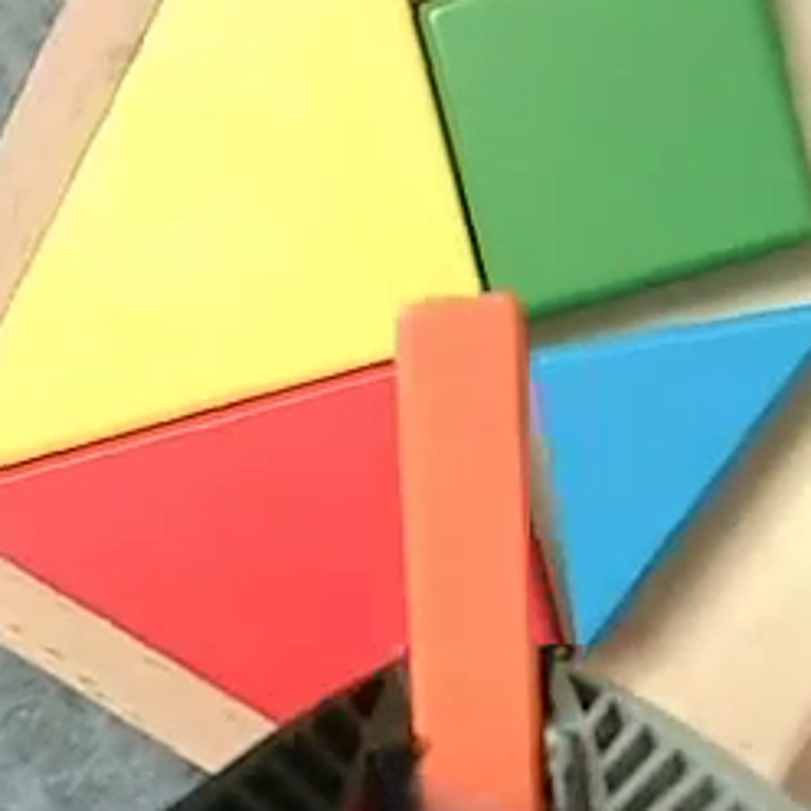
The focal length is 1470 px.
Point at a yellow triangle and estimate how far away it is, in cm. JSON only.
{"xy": [243, 161], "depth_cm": 16.0}
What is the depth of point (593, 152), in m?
0.154
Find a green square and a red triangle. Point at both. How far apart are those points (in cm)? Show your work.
Green square: pixel (626, 103), depth ≈ 15.3 cm
Red triangle: pixel (220, 554), depth ≈ 16.6 cm
Gap across the image ≈ 6.5 cm
Depth gap = 16.6 − 15.3 = 1.3 cm
Total distance = √(gap across the image² + depth gap²) = √(6.5² + 1.3²) = 6.6 cm
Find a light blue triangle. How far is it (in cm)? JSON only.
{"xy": [662, 403], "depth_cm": 15.6}
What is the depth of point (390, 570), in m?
0.163
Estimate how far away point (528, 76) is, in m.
0.154
